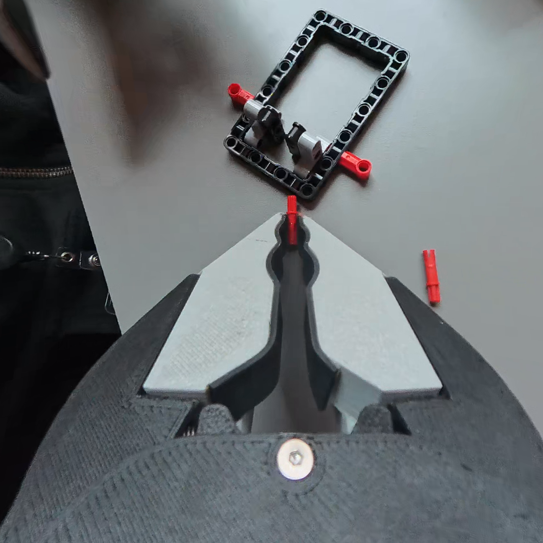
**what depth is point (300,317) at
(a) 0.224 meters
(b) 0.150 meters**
(b)

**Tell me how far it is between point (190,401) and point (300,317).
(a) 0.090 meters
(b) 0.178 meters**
(a)

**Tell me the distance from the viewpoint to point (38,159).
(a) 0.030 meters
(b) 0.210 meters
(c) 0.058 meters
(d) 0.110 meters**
(b)

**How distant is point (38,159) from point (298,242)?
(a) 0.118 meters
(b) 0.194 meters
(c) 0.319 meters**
(b)

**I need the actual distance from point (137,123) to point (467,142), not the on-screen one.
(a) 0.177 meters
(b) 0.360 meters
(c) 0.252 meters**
(a)

